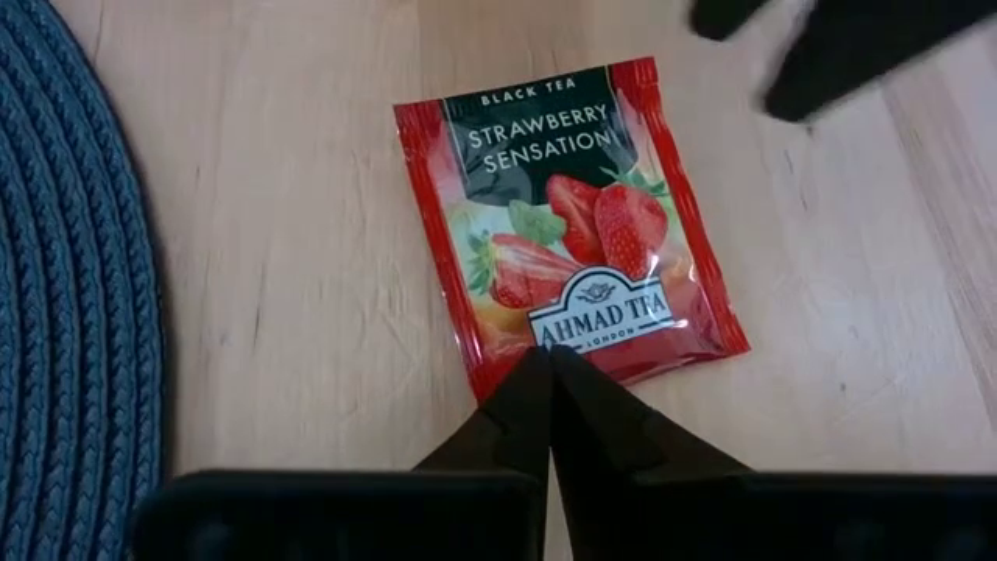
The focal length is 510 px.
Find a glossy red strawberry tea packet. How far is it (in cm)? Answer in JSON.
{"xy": [572, 254], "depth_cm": 9.7}
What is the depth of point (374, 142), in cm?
9.7
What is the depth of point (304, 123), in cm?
9.5
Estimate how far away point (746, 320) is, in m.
0.097
